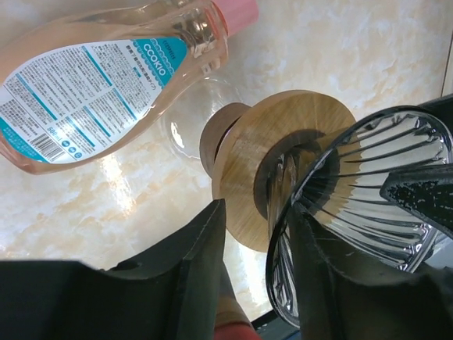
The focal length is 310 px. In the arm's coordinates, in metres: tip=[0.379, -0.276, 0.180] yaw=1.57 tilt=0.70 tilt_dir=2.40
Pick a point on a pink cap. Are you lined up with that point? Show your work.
Pink cap: pixel (237, 4)
Going straight down, the gripper lands at: (242, 198)
Error right in the image ~ 0.049 m
Error up in the image ~ 0.106 m
Image right, in the arm's axes = (cos(yaw), sin(yaw)) = (cos(1.57), sin(1.57)) = (0.001, 1.000)
Image up, in the arm's axes = (-sin(yaw), cos(yaw)) = (-1.000, 0.001)
Move = error right * image right + error up * image up = 0.049 * (0.001, 1.000) + 0.106 * (-1.000, 0.001) = (-0.106, 0.049) m
New position = tip + move = (0.379, -0.276) + (-0.106, 0.049) = (0.273, -0.227) m
Length of the move = sqrt((-0.106)**2 + 0.049**2) = 0.117 m
Lined up (within 0.02 m)? 0.117 >= 0.02, so no
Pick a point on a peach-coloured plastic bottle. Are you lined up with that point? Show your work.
Peach-coloured plastic bottle: pixel (89, 80)
Going straight down, the gripper lands at: (242, 198)
Error right in the image ~ -0.060 m
Error up in the image ~ 0.058 m
Image right, in the arm's axes = (cos(yaw), sin(yaw)) = (cos(1.57), sin(1.57)) = (0.001, 1.000)
Image up, in the arm's axes = (-sin(yaw), cos(yaw)) = (-1.000, 0.001)
Move = error right * image right + error up * image up = -0.060 * (0.001, 1.000) + 0.058 * (-1.000, 0.001) = (-0.058, -0.060) m
New position = tip + move = (0.379, -0.276) + (-0.058, -0.060) = (0.321, -0.336) m
Length of the move = sqrt((-0.058)**2 + (-0.060)**2) = 0.083 m
Lined up (within 0.02 m)? 0.083 >= 0.02, so no
